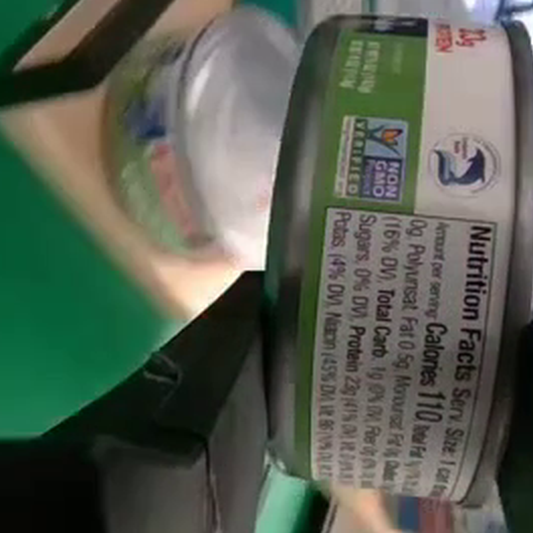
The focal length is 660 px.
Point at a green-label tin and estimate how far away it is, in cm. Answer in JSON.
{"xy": [406, 247], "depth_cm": 8.5}
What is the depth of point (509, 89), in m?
0.092
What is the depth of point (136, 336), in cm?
41.1
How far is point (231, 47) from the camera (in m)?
0.193
